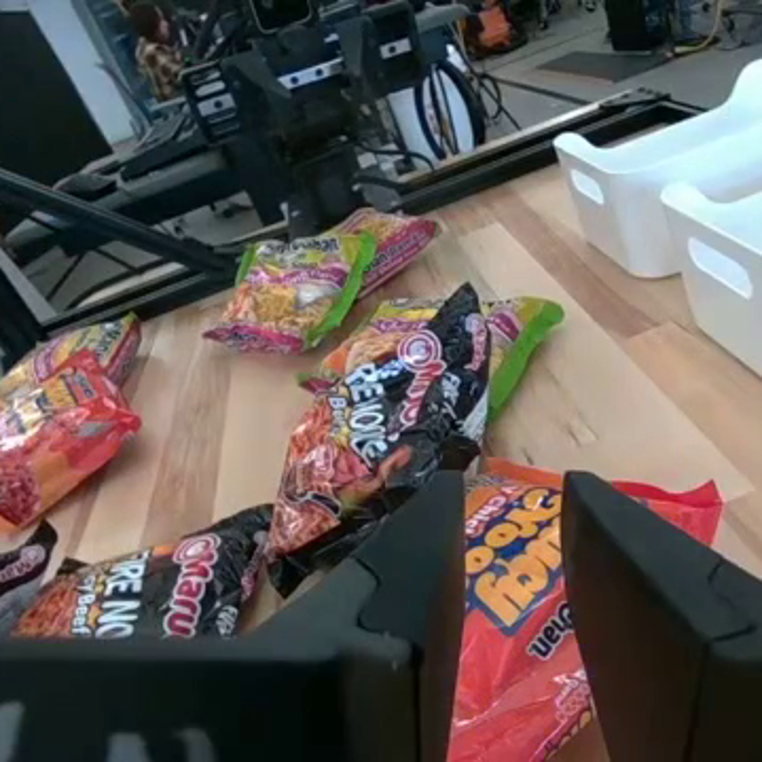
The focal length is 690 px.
### If the gripper's fingertips can travel only 11 centimetres, is the crinkly black Maruchan fire-noodle packet at x=168, y=591 within reach? Answer yes or no.
No

### Is the straight-line separation between the green-yellow Maruchan packet at x=523, y=316 and the gripper's fingertips more than 23 centimetres? Answer yes or no.
Yes

